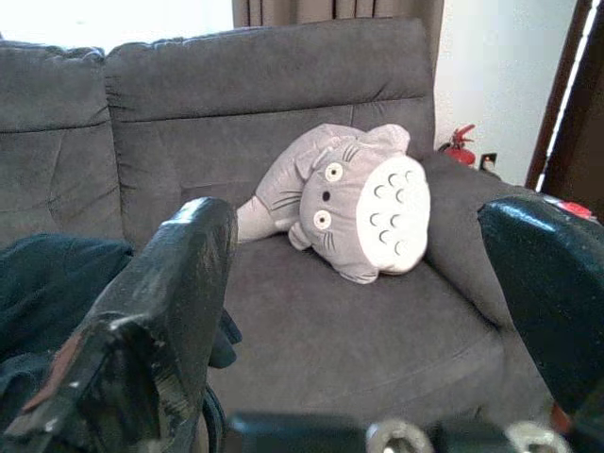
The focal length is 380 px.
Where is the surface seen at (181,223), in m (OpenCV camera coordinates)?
(-0.025, 0.000, 0.078)

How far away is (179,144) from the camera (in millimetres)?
961

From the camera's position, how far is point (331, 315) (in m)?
0.73

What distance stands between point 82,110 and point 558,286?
107.0cm

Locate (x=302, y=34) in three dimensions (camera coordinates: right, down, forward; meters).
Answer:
(0.001, -0.488, 0.983)

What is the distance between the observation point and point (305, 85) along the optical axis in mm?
1000

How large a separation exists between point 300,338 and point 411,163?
0.43m

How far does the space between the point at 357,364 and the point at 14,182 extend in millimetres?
863

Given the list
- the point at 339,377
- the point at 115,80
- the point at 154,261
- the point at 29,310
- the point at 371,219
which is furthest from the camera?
the point at 115,80

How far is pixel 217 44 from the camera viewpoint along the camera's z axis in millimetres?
955

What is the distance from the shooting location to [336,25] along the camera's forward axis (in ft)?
3.32

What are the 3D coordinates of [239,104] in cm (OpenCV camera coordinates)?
(-16.1, -30.6, 98.1)

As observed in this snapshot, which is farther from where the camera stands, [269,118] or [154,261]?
[269,118]

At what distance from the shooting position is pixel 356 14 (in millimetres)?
1168

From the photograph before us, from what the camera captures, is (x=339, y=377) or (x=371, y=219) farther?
(x=371, y=219)

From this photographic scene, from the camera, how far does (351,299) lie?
76.0cm

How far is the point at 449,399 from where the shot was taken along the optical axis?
0.72m

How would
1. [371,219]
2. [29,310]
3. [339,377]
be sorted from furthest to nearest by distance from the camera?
[371,219] > [339,377] > [29,310]

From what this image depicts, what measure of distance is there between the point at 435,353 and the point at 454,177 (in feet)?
1.54

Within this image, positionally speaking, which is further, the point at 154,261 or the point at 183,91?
the point at 183,91

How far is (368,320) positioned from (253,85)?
64.2cm

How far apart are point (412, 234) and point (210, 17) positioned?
922mm

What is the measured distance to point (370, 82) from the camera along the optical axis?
1.04 metres
